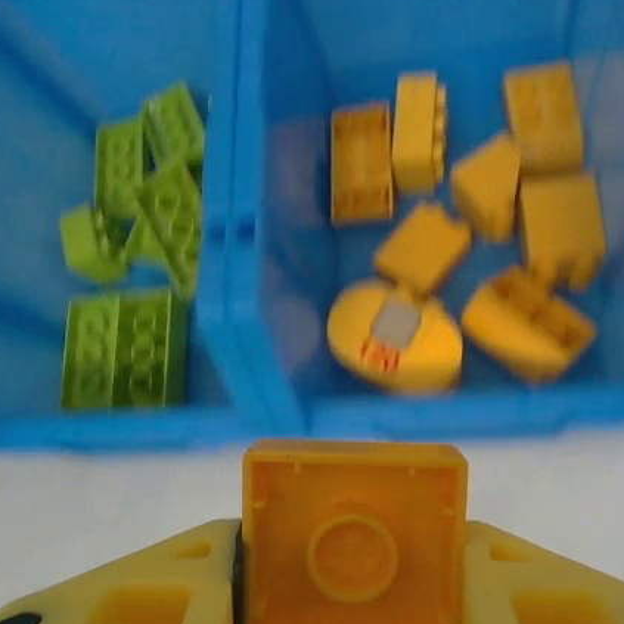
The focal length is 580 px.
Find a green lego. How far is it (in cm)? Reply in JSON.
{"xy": [93, 241], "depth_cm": 31.0}
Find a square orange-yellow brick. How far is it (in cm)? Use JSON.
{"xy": [351, 524], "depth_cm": 7.9}
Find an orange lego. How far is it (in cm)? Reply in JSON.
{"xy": [362, 170], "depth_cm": 29.6}
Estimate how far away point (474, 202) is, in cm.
26.8
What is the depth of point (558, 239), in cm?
25.2
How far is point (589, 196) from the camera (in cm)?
25.4
